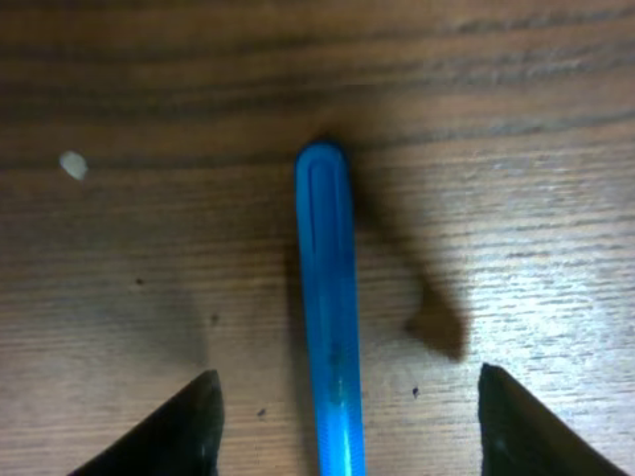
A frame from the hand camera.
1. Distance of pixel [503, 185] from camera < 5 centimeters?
no
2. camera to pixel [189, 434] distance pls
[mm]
77
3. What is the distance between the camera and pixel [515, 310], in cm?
9.8
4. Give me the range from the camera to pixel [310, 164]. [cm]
8.4
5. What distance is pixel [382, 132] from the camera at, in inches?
3.3
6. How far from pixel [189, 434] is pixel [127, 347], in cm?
3.7
